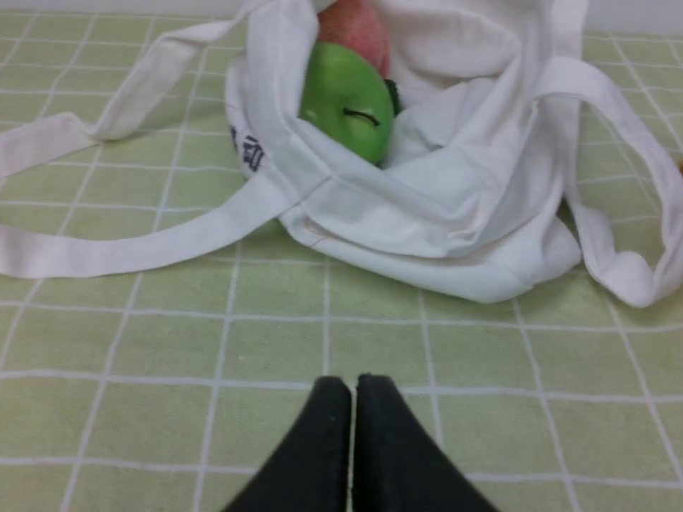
Question: Camera-to-point (314,317) range in m? Reply in plain English.
Answer: Point (314,317) sits 0.312 m from the camera.

Question: What's the distance to point (175,190) from the camera position in m? Reply in plain English.
Answer: The camera's distance to point (175,190) comes out to 0.380 m.

Question: Camera-to-point (163,114) range in m? Reply in plain English.
Answer: The camera sees point (163,114) at a depth of 0.437 m.

